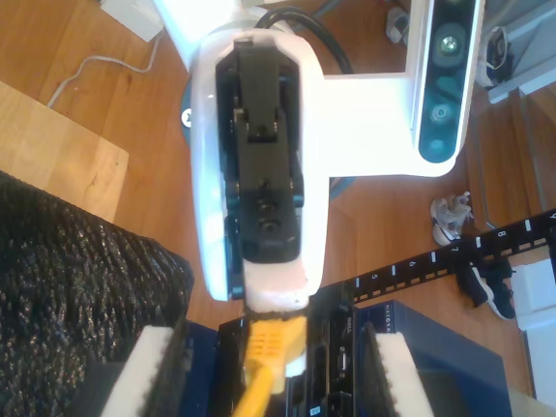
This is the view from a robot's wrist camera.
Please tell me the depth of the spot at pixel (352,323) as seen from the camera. 0.57 meters.
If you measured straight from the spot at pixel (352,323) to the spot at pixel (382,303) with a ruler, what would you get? 0.04 meters.
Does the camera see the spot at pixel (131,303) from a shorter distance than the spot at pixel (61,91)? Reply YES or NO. YES.
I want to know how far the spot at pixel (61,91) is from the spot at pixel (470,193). 2.17 meters.
